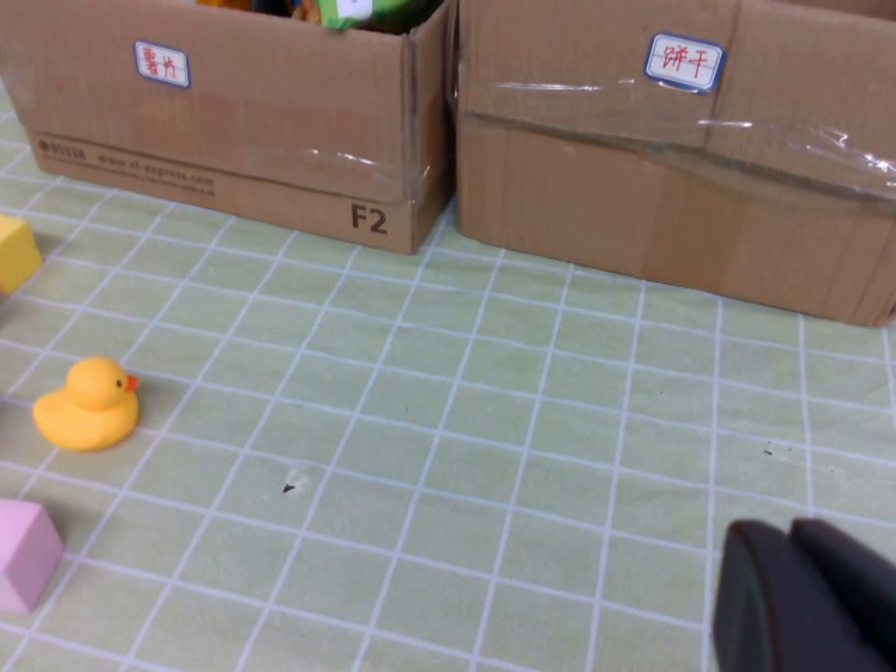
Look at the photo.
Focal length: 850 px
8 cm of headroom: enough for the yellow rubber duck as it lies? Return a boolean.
true
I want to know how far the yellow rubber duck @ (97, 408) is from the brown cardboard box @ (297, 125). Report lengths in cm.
Between the yellow rubber duck @ (97, 408) and the brown cardboard box @ (297, 125), the distance is 20.7 cm.
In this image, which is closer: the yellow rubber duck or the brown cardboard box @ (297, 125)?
When the yellow rubber duck and the brown cardboard box @ (297, 125) are compared by distance to the camera, the closer is the yellow rubber duck.
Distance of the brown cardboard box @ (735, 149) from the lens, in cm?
Measured from the camera, the brown cardboard box @ (735, 149) is 46.1 cm away.
